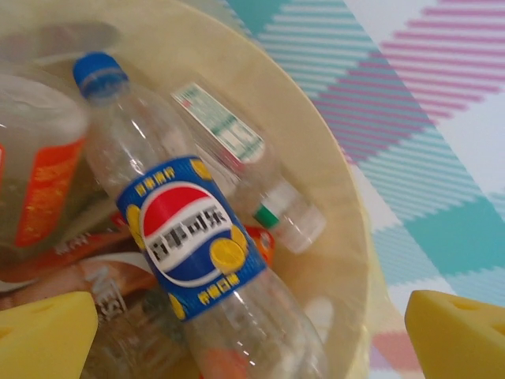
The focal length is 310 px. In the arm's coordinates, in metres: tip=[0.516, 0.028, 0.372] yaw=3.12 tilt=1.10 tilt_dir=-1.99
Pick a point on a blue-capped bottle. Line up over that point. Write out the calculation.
Blue-capped bottle: at (246, 328)
Going straight down, the gripper lands at: (117, 336)
Error right in the picture ≈ 0.033 m
Error up in the picture ≈ 0.000 m
Picture right, in the arm's axes = (cos(yaw), sin(yaw)) = (cos(3.12), sin(3.12)) = (-1.000, 0.022)
Picture up, in the arm's axes = (-sin(yaw), cos(yaw)) = (-0.022, -1.000)
Move = error right · picture right + error up · picture up = 0.033 · (-1.000, 0.022) + 0.000 · (-0.022, -1.000) = (-0.033, 0.001) m
Target = tip + move = (0.516, 0.028) + (-0.033, 0.001) = (0.483, 0.029) m
Length of the move = √((-0.033)² + 0.001²) = 0.033 m
Lined up before moving (within 0.02 m)? 0.033 ≥ 0.02, so no
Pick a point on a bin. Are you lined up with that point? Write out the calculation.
Bin: at (163, 39)
Going straight down, the gripper lands at: (117, 336)
Error right in the picture ≈ -0.024 m, ignoring height (the point only appears right of the landing spot because of the viewpoint)
Error up in the picture ≈ 0.186 m
Picture right, in the arm's axes = (cos(yaw), sin(yaw)) = (cos(3.12), sin(3.12)) = (-1.000, 0.022)
Picture up, in the arm's axes = (-sin(yaw), cos(yaw)) = (-0.022, -1.000)
Move = error right · picture right + error up · picture up = -0.024 · (-1.000, 0.022) + 0.186 · (-0.022, -1.000) = (0.020, -0.187) m
Target = tip + move = (0.516, 0.028) + (0.020, -0.187) = (0.536, -0.159) m
Length of the move = √(0.020² + (-0.187)²) = 0.188 m
Lined up (within 0.02 m)? 0.188 ≥ 0.02, so no
